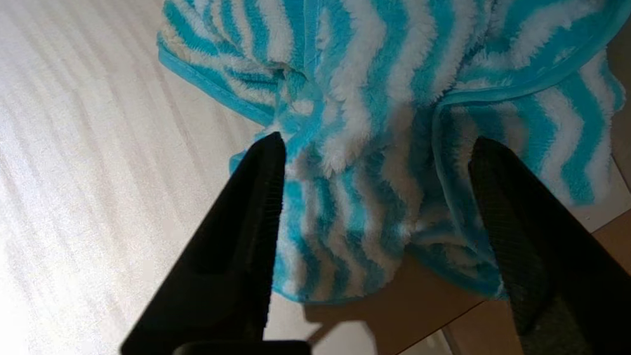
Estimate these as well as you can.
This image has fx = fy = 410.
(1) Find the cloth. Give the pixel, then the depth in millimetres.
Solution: (384, 62), 139mm
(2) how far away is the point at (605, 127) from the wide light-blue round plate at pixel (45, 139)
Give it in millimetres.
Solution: This photo doesn't show any wide light-blue round plate.
